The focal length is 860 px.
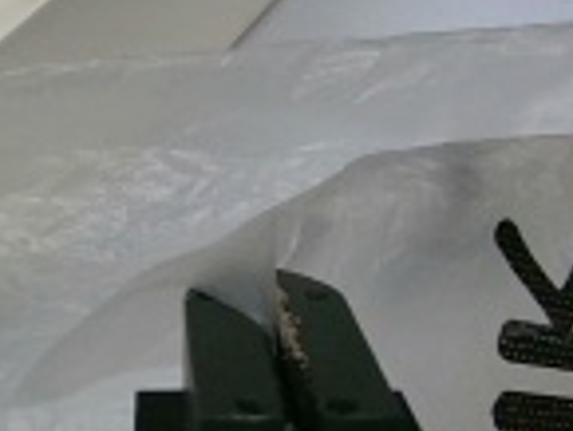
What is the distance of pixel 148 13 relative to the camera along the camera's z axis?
0.985 ft

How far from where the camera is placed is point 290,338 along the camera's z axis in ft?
0.299

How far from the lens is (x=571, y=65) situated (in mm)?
284

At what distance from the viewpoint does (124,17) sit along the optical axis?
0.291m

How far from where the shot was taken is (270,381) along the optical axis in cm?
8.5

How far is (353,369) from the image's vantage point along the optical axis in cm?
8.4

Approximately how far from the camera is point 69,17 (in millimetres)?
264
